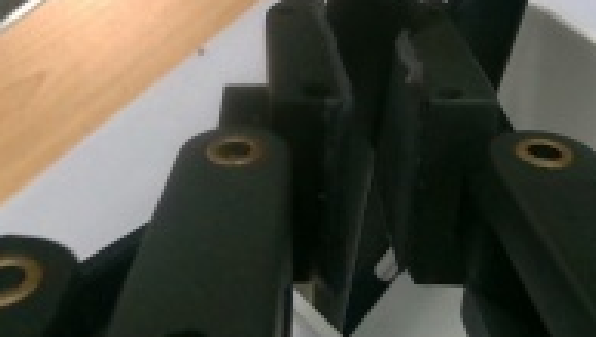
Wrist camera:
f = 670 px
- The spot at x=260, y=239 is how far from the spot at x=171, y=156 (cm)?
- About 20.3 cm
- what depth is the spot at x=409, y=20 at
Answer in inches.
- About 4.1 in
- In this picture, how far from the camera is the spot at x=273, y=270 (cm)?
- About 6.6 cm
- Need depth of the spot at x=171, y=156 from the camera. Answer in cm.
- About 26.7 cm
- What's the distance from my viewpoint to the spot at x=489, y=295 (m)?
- About 0.085 m
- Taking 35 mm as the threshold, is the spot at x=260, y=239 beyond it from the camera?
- Yes
